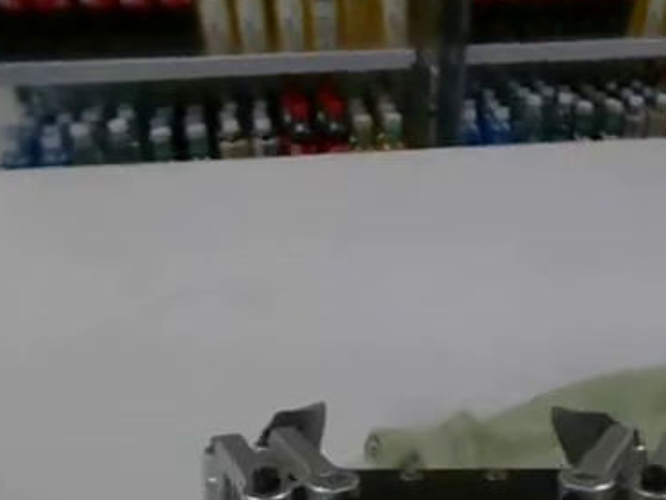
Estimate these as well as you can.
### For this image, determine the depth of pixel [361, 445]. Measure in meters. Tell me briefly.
From the lens, pixel [361, 445] is about 0.305 meters away.

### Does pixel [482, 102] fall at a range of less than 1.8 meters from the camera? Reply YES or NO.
YES

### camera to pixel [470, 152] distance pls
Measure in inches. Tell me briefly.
Pixel [470, 152] has a depth from the camera of 24.1 inches.

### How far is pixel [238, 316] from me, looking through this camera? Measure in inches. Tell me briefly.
In this image, the depth of pixel [238, 316] is roughly 15.8 inches.

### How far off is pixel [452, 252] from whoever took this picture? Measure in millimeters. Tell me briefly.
Pixel [452, 252] is at a depth of 456 millimeters.

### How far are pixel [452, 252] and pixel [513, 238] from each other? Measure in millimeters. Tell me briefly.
Measured point to point, pixel [452, 252] and pixel [513, 238] are 57 millimeters apart.

